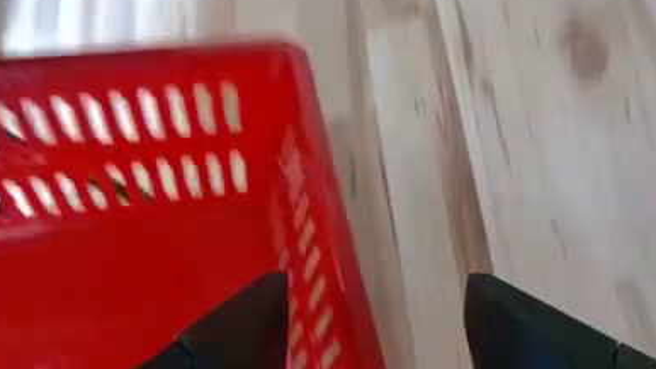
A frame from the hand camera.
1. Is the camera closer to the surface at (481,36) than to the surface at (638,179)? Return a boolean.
False
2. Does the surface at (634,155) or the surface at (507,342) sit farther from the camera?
The surface at (634,155).
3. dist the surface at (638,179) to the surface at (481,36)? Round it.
Roughly 11 cm.
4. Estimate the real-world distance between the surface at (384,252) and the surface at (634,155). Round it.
Roughly 12 cm.
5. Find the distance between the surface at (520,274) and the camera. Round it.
Roughly 24 cm.
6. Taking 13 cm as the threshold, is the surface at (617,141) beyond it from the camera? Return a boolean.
True
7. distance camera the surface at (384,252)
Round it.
Roughly 28 cm.
